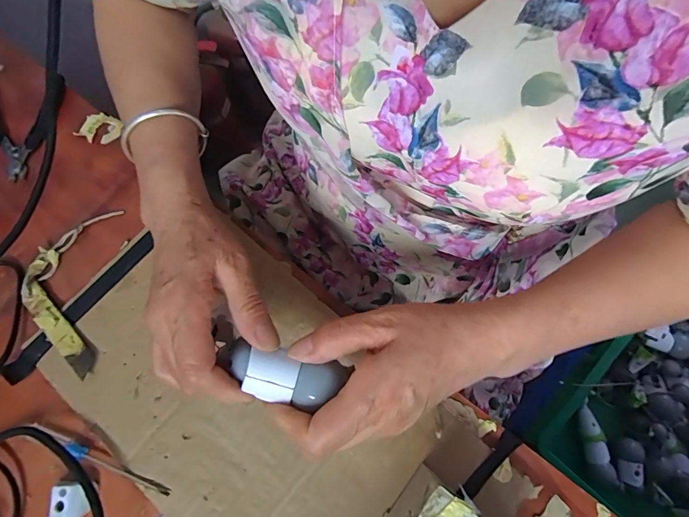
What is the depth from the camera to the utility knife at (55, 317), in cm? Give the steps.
Edges: (38, 255), (82, 380)
Physical span across the line of sight ~ 11.2 cm
Apparent span = sqrt((82 - 38)**2 + (380 - 255)**2) = 133 px
Focal length ~ 390 px
Distance from the camera = focal length * physical span / apparent span = 390 * 11.2 / 133 = 32.8 cm
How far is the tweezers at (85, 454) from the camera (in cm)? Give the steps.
Edges: (28, 426), (168, 496)
Physical span across the line of sight ~ 11.9 cm
Apparent span = sqrt((168 - 28)**2 + (496 - 426)**2) = 157 px
Distance from the camera = focal length * physical span / apparent span = 390 * 11.9 / 157 = 29.6 cm
